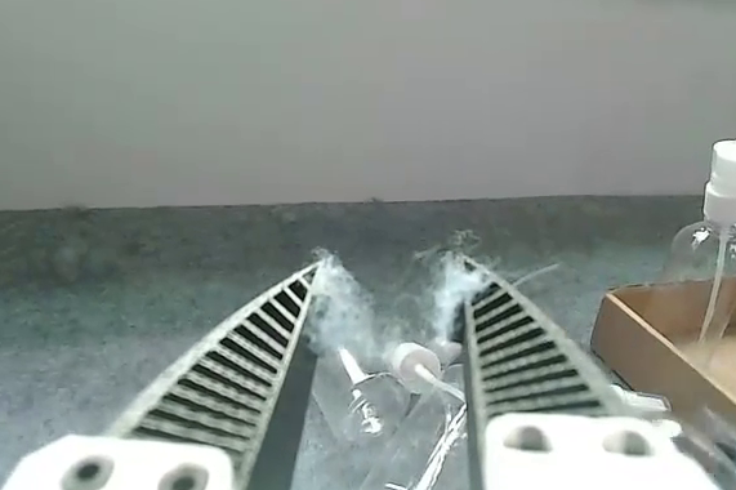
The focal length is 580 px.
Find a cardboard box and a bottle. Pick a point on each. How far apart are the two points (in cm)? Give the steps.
Cardboard box: at (645, 333), depth ~ 33.4 cm
Bottle: at (712, 249), depth ~ 32.9 cm
Gap in the image plane ~ 6.0 cm
Depth gap = 33.4 - 32.9 = 0.5 cm
Distance = sqrt(gap in the image plane**2 + depth gap**2) = sqrt(6.0**2 + 0.5**2) = 6.0 cm
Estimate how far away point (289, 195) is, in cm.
51.0
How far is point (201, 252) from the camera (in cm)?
42.4
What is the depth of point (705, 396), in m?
0.298
